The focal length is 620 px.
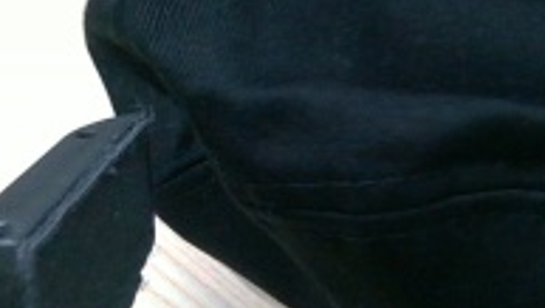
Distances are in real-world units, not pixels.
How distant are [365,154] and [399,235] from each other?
15mm

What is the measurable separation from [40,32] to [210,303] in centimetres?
13.9

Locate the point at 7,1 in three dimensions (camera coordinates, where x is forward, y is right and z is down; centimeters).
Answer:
(26.1, -11.0, -6.4)

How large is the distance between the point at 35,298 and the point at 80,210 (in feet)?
0.036

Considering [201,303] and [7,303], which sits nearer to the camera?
[7,303]

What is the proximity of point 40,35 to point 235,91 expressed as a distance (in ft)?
0.586

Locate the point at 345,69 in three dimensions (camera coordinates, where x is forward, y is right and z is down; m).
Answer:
(0.088, 0.011, -0.012)

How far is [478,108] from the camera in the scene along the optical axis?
90mm

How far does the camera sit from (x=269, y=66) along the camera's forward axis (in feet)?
0.298

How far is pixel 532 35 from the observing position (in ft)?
0.331

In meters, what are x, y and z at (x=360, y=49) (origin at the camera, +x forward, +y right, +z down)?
(0.092, 0.014, -0.016)

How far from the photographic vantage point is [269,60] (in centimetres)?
9.1

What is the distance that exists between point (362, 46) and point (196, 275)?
0.322ft

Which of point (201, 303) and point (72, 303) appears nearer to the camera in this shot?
point (72, 303)

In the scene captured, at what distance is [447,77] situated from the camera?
93 mm

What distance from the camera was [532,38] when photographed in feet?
0.331

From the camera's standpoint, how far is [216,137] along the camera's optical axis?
0.309ft

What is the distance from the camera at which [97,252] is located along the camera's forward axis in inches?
3.02

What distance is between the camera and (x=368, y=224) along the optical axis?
0.089 m
